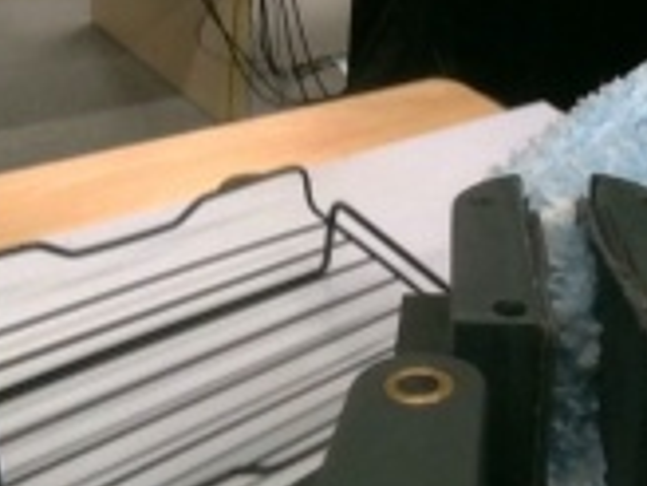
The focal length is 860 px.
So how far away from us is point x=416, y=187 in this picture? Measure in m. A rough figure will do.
Approximately 0.54 meters.
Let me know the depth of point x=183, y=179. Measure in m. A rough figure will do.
Approximately 0.55 meters.
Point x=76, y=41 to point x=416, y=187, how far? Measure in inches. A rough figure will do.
Approximately 68 inches.
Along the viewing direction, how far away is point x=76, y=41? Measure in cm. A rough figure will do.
Approximately 209 centimeters.
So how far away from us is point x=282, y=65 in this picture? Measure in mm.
Approximately 1955 millimeters.
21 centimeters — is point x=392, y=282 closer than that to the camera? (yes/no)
No.
